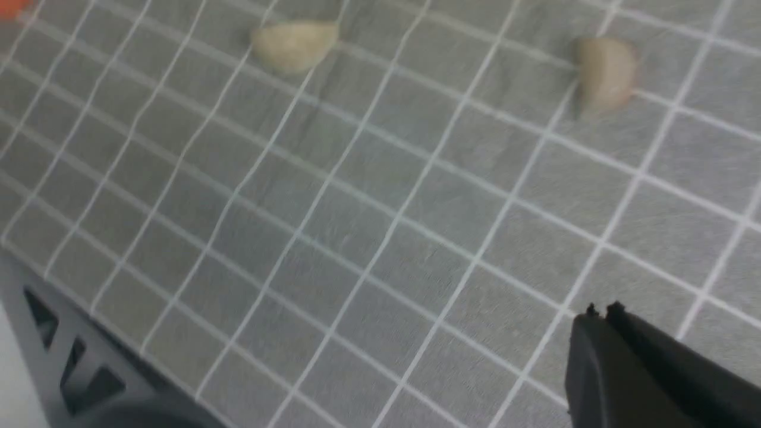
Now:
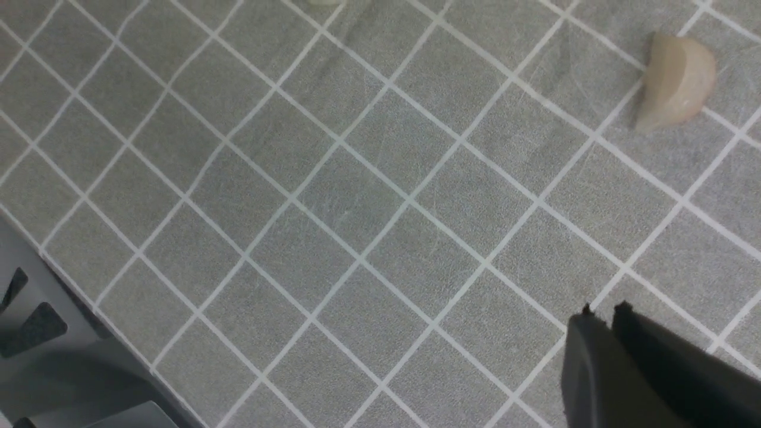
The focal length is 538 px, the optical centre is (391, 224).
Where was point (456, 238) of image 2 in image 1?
[444, 241]
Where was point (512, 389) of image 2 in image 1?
[520, 368]
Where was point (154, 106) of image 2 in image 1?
[172, 176]
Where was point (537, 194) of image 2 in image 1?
[509, 191]
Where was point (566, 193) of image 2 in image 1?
[534, 186]
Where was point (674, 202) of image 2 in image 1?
[632, 176]
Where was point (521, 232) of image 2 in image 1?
[499, 226]
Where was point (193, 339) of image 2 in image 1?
[229, 366]
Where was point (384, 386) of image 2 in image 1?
[403, 383]
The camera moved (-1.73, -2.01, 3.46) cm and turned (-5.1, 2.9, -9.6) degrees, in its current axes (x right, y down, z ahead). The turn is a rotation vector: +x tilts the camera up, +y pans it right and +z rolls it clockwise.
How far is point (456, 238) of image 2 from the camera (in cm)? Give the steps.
Match in image 1: (444, 241)
Lens distortion: small
With the camera's turn undone = (444, 241) rotated by (5.1, -2.9, 9.6) degrees = (417, 200)
Disparity in x = 417 - 456 = -39 px
Pixels from centre = 417 - 391 = 26 px
Depth = (focal length * move right - pixels from centre * move ahead) / disparity = (538 * (-1.73) - 26 * 3.46) / (-39) = (-930.74 - 89.96) / (-39) = -1020.7 / (-39) = 26.2 cm
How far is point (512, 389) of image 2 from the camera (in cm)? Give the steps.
Match in image 1: (520, 368)
Lens distortion: small
With the camera's turn undone = (520, 368) rotated by (5.1, -2.9, 9.6) degrees = (468, 333)
Disparity in y = 333 - 389 = -56 px
Pixels from centre = 333 - 224 = 109 px
Depth = (focal length * move down - pixels from centre * move ahead) / disparity = (538 * (-2.01) - 109 * 3.46) / (-56) = (-1081.38 - 377.14) / (-56) = -1458.52 / (-56) = 26.0 cm
